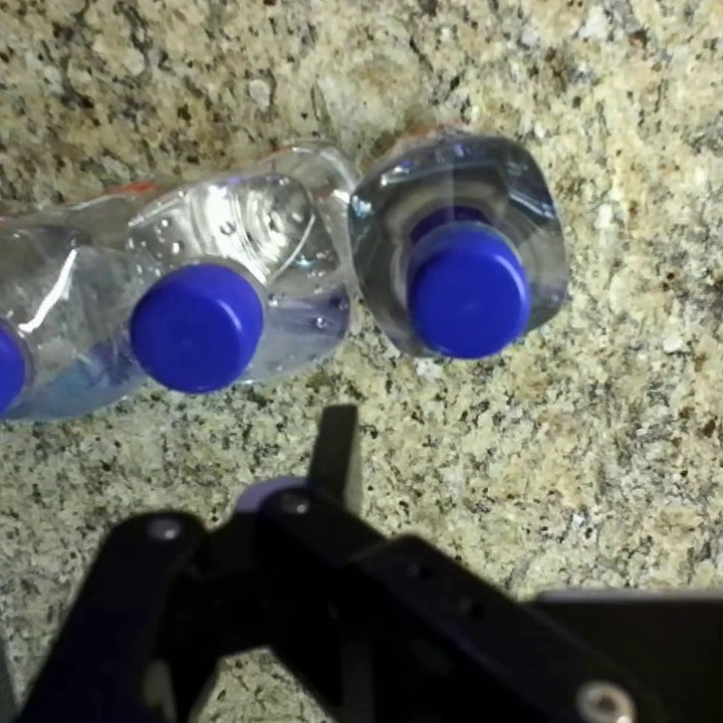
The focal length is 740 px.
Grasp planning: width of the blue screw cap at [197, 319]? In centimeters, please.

3.0 cm.

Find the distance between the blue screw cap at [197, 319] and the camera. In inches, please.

6.9 in.

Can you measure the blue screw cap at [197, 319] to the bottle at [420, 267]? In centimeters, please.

5.5 cm.

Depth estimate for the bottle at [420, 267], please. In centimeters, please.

17.3 cm.

